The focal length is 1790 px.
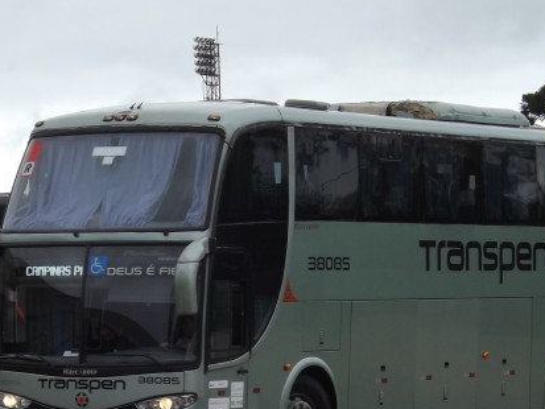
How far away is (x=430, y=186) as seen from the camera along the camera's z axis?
2256cm

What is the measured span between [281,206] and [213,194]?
1.26 metres

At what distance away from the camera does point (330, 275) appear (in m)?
20.8

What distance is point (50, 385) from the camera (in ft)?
62.8

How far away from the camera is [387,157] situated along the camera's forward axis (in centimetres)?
2178

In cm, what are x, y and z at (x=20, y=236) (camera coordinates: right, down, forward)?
(-275, 35, 1973)

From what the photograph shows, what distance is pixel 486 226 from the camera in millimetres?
23499

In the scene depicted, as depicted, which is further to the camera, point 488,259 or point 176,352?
point 488,259

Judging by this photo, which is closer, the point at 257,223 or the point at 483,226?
the point at 257,223

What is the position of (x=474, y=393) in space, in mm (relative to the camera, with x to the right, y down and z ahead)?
(2632, 2470, 23334)

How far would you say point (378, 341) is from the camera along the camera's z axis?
71.2 feet

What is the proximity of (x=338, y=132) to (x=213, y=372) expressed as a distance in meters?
3.67

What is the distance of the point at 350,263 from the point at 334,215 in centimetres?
67

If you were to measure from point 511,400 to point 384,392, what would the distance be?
2.91 m

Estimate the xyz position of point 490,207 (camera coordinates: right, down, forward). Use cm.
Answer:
(287, 4, 2361)

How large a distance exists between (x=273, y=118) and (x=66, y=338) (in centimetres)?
340

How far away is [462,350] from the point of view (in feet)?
76.0

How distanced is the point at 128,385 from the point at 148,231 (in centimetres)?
163

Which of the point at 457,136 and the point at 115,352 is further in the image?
the point at 457,136

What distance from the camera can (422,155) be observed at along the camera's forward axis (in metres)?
22.4

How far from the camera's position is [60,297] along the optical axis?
63.0 ft
